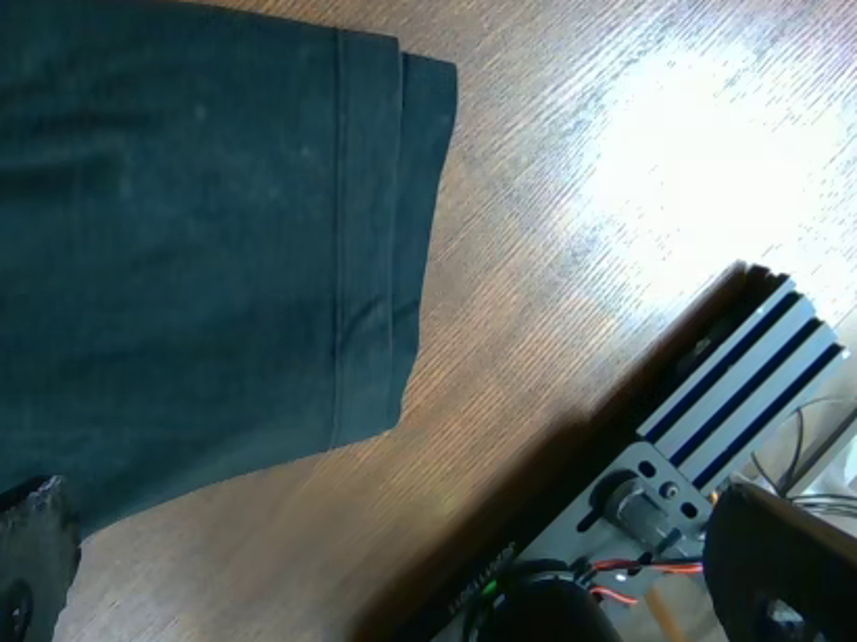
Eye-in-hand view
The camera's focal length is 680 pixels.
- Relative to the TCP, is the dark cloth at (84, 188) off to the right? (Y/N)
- N
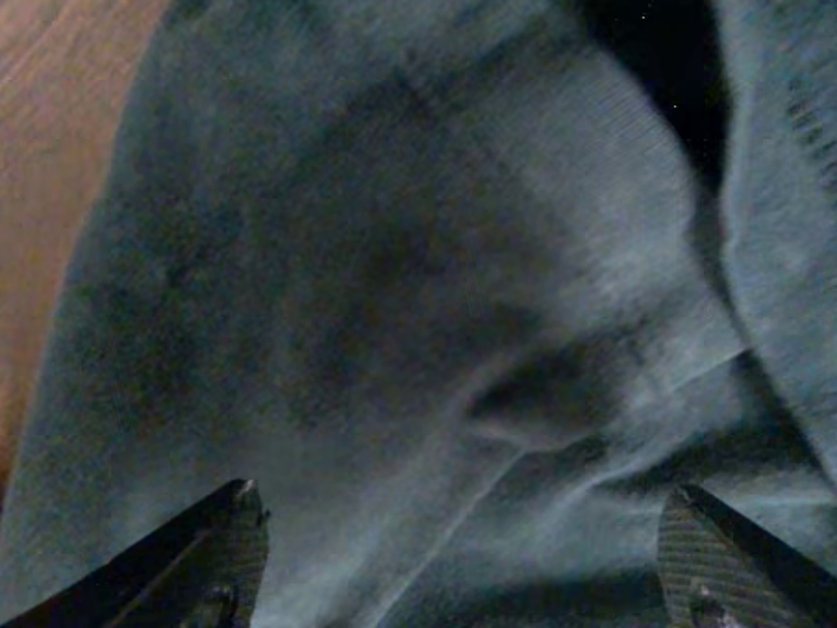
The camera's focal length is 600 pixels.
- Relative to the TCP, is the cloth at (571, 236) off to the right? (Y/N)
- Y
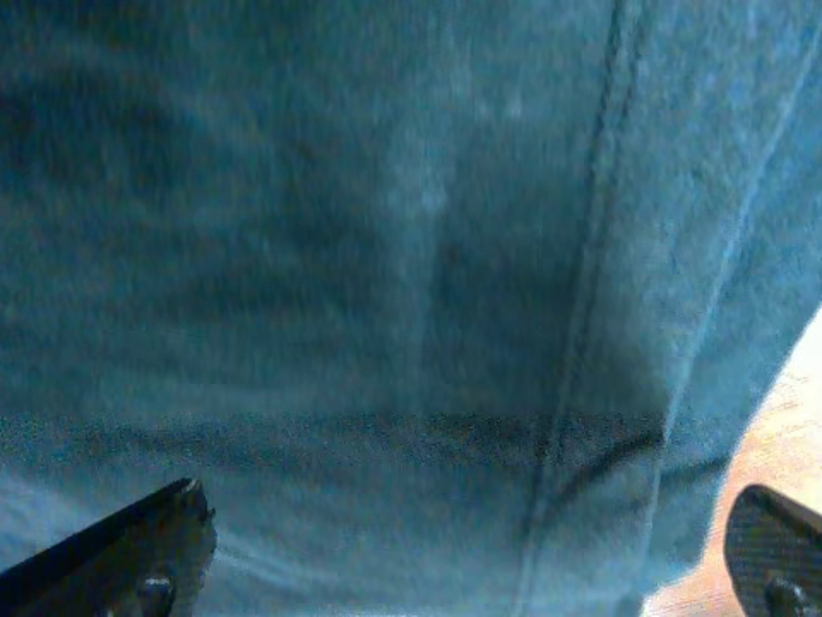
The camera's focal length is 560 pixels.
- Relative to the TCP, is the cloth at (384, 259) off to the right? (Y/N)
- N
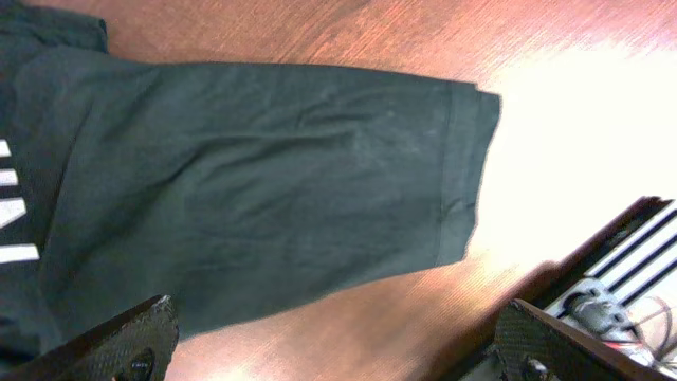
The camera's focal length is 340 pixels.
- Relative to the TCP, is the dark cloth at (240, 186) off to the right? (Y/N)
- N
